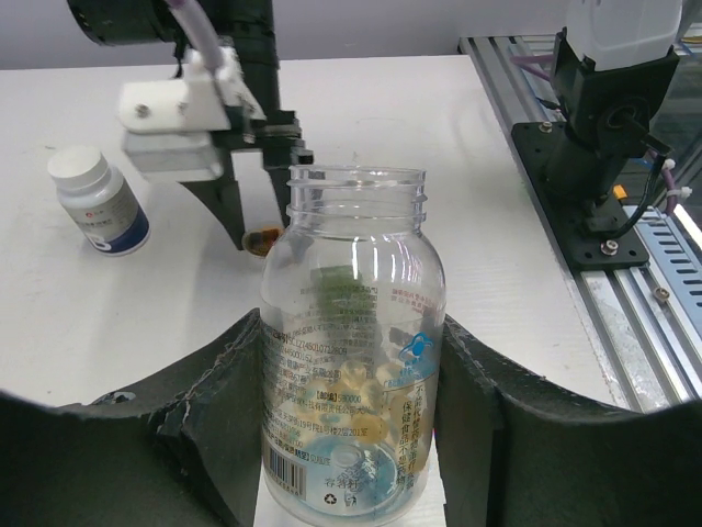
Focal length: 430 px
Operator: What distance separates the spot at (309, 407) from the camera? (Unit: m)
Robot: Roughly 0.106 m.
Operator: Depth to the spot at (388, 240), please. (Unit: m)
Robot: I'd estimate 0.105 m.
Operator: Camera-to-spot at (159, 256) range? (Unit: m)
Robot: It's about 0.374 m away.
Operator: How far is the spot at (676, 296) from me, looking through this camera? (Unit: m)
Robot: It's about 0.352 m away.
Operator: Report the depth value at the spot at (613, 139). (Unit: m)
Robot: It's roughly 0.330 m from the lens.
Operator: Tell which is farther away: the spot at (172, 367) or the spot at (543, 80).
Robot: My answer is the spot at (543, 80).
